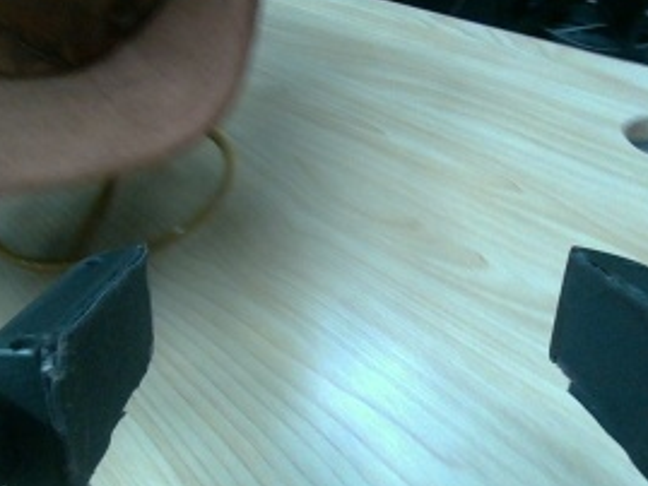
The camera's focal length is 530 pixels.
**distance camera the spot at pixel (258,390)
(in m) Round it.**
0.22 metres.

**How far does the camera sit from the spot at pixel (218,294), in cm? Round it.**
26 centimetres.

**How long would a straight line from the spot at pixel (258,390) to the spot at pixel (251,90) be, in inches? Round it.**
11 inches.

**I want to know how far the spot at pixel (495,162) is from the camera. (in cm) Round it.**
33 centimetres.

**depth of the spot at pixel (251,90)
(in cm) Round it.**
42 centimetres.

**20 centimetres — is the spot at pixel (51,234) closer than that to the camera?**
No.

